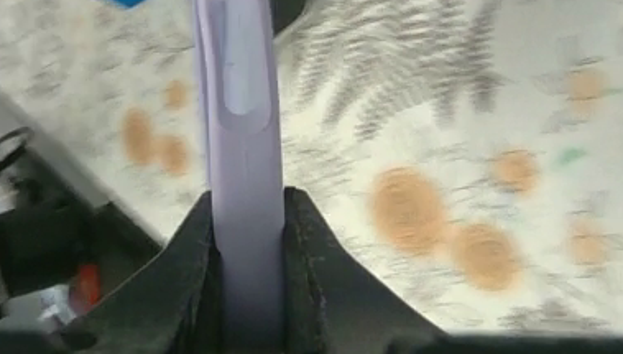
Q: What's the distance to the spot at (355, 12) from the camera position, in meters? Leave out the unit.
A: 0.324
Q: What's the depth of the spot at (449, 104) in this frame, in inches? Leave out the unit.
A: 11.8
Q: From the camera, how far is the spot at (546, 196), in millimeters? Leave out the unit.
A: 279
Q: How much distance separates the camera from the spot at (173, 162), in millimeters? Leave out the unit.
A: 444
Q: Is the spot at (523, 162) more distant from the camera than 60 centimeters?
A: no
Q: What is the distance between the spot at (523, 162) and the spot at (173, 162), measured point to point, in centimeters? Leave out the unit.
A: 23.4
